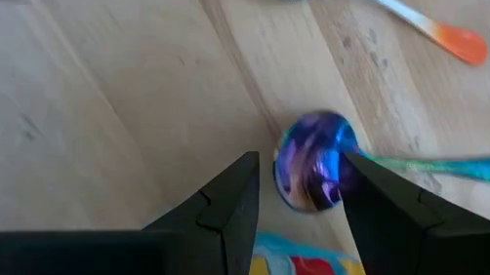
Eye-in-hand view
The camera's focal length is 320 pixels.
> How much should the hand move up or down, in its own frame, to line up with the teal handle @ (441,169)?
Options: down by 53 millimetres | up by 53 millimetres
down by 53 millimetres
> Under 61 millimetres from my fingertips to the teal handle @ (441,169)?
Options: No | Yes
No
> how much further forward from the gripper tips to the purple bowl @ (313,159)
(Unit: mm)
8 millimetres
